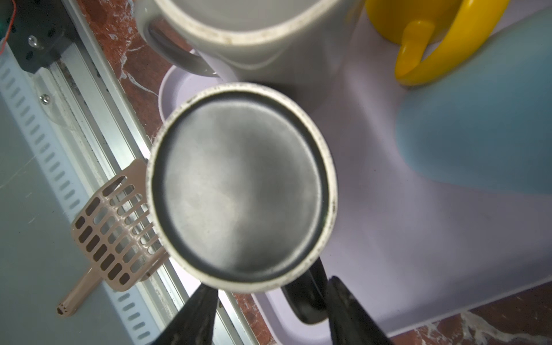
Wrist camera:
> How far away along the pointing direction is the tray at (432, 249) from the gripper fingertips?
roughly 2.0 inches
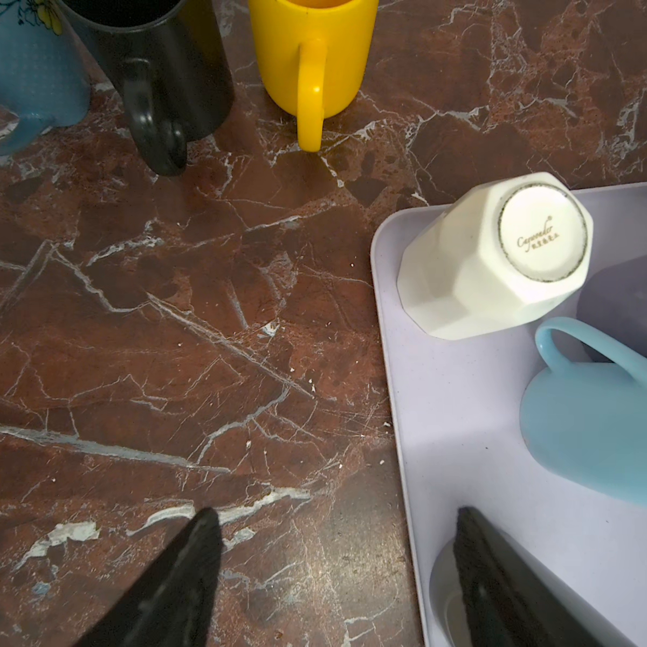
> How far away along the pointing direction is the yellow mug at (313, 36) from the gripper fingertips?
roughly 7.6 inches
